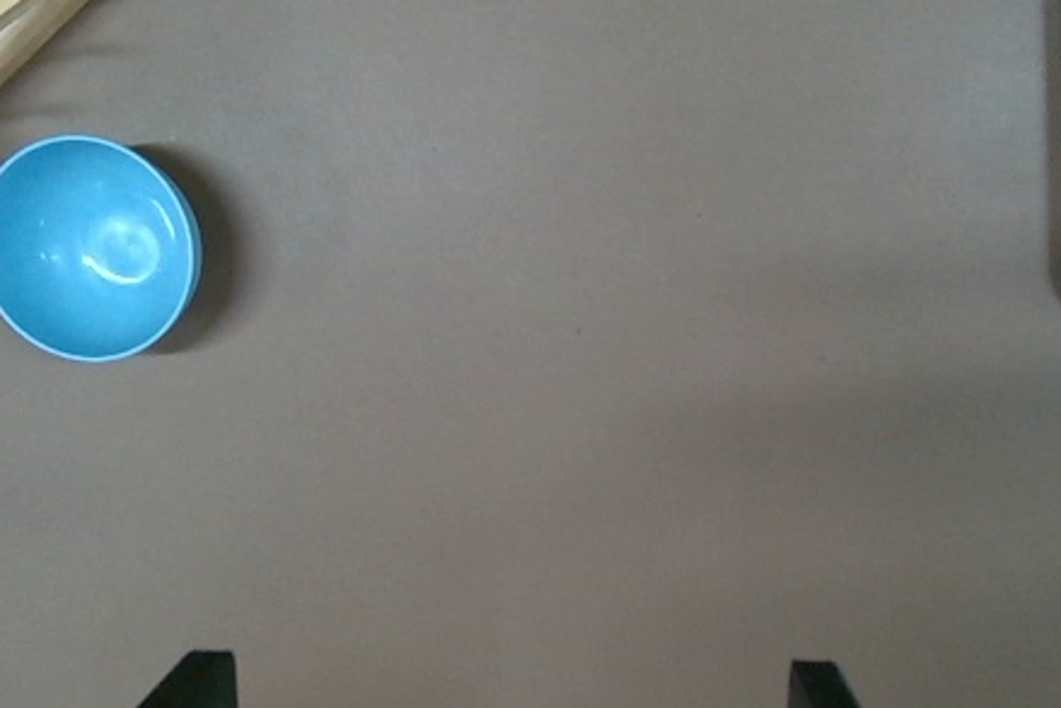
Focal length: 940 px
Starting from the centre of the picture, which direction leads away from the blue bowl at (85, 228), left or right?

right

Sharing only one half of the picture, left or right, which half would mostly show the blue bowl at (85, 228)?

left

